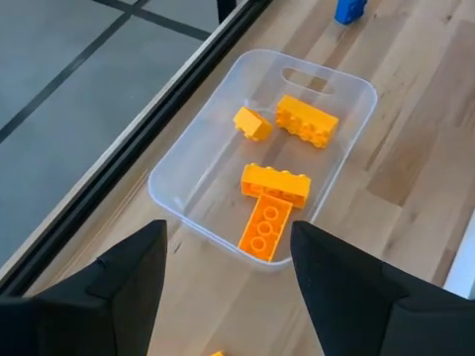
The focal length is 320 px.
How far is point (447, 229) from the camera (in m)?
0.298
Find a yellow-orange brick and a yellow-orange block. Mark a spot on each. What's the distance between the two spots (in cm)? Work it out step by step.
Yellow-orange brick: at (309, 123), depth: about 33.8 cm
Yellow-orange block: at (272, 211), depth: about 30.8 cm
Gap in the image plane: about 10.1 cm
Depth gap = 33.8 - 30.8 = 3.0 cm
Distance = sqrt(gap in the image plane^2 + depth gap^2) = sqrt(10.1^2 + 3.0^2) = 10.5 cm
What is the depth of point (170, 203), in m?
0.350
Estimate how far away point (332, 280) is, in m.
0.082
